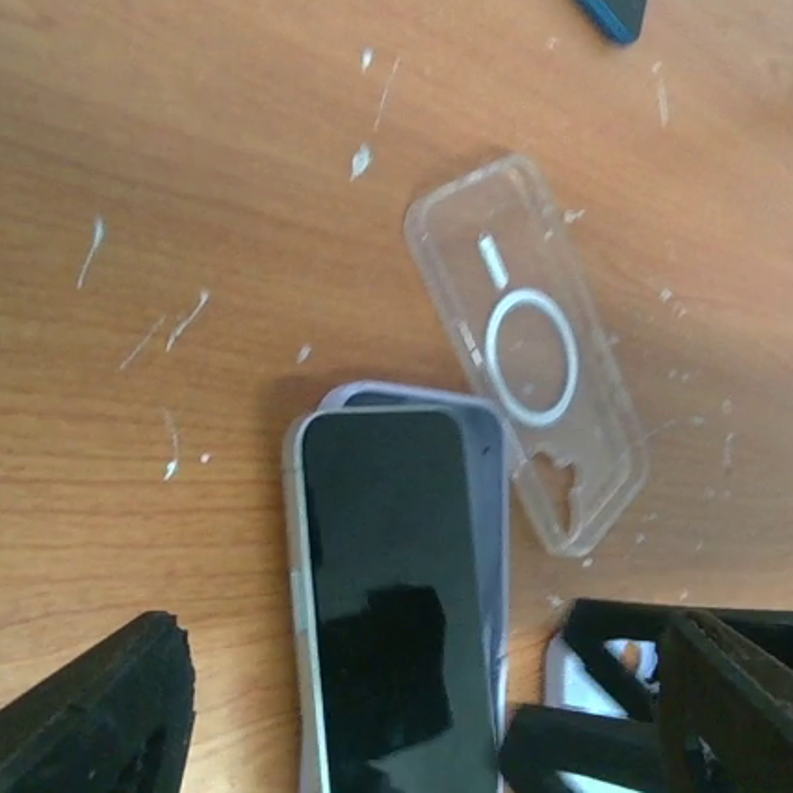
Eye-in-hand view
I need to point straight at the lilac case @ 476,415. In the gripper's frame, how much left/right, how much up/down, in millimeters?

right by 19 and down by 44

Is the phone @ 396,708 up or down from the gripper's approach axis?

down

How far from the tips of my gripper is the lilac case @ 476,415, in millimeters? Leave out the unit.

165

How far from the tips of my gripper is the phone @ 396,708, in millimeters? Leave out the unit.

127

